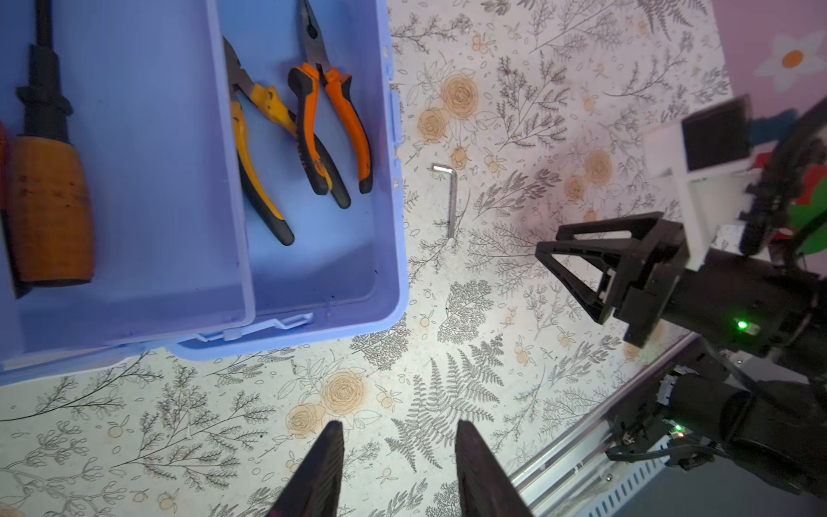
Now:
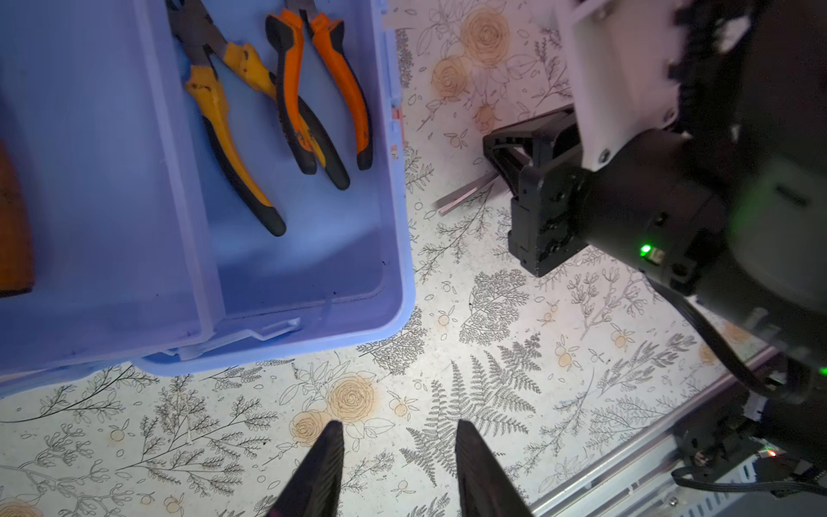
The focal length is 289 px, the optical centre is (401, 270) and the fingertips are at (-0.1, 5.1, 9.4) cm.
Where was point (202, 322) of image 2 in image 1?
[247, 308]
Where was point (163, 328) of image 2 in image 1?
[207, 315]
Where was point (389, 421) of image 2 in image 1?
[376, 412]
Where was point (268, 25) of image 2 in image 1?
[291, 74]
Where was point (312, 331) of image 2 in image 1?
[322, 325]
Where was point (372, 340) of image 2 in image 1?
[368, 336]
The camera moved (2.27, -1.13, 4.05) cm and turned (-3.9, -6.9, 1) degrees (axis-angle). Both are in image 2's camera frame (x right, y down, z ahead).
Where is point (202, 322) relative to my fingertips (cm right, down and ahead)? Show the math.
Match in image 1: (247, 308)
Lens distortion: small
With the camera's turn undone = (247, 308) rotated by (3.9, 6.9, -1) degrees = (290, 289)
Parallax in x = 290 − 202 = 88 px
Pixels from centre = 290 − 401 = -111 px
Depth = (focal length × move right − pixels from centre × move ahead) ÷ parallax = (289 × 2.27 − (-111) × 4.05) ÷ 88 = (656.03 − (-449.55)) ÷ 88 = 1105.58 ÷ 88 = 12.6 cm
Right of the camera ≈ -8.6 cm
Down from the camera ≈ 2.1 cm
From the fingertips = (right, down, depth) − fingertips = (-8.6, 2.1, 12.6) − (-0.1, 5.1, 9.4) = (-8.5, -3.0, 3.2) cm
If I closed now, would that point be between the fingertips? no
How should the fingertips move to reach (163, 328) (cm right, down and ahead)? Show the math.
Match in image 1: (207, 315)
Lens distortion: small
With the camera's turn undone = (207, 315) rotated by (3.9, 6.9, -1) degrees = (256, 295)
Parallax in x = 256 − 163 = 93 px
Pixels from centre = 256 − 401 = -145 px
Depth = (focal length × move right − pixels from centre × move ahead) ÷ parallax = (289 × 2.27 − (-145) × 4.05) ÷ 93 = (656.03 − (-587.25)) ÷ 93 = 1243.28 ÷ 93 = 13.4 cm
Right of the camera ≈ -11.0 cm
Down from the camera ≈ 2.5 cm
From the fingertips = (right, down, depth) − fingertips = (-11.0, 2.5, 13.4) − (-0.1, 5.1, 9.4) = (-10.9, -2.6, 4.0) cm
If I closed now, would that point be between the fingertips? no
